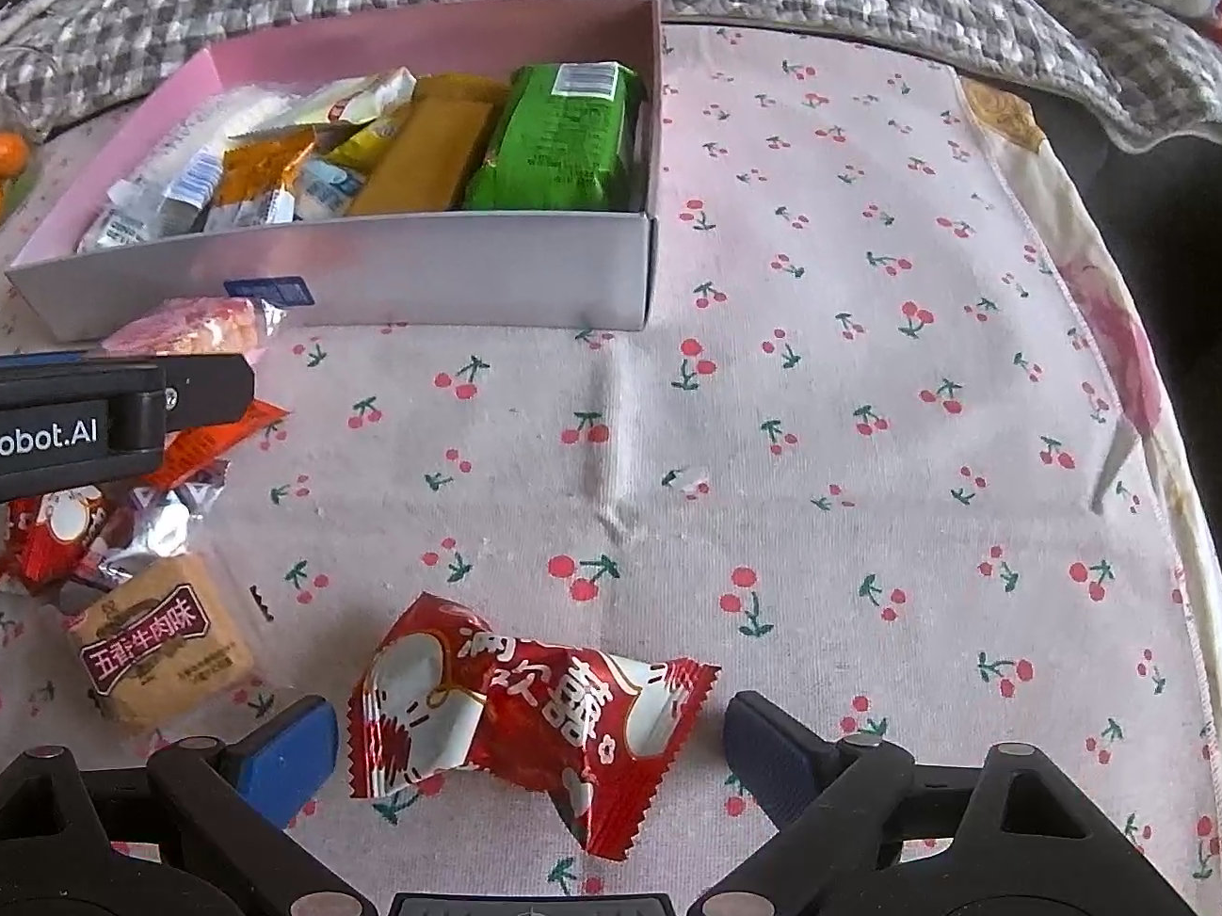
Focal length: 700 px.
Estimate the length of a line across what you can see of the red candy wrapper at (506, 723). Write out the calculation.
Real span ~ 6.8 cm
Edges: (356, 686), (669, 764)
Span in the image = sqrt((669 - 356)**2 + (764 - 686)**2) = 323 px
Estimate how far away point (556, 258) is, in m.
0.19
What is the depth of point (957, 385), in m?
0.19
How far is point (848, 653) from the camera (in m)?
0.16
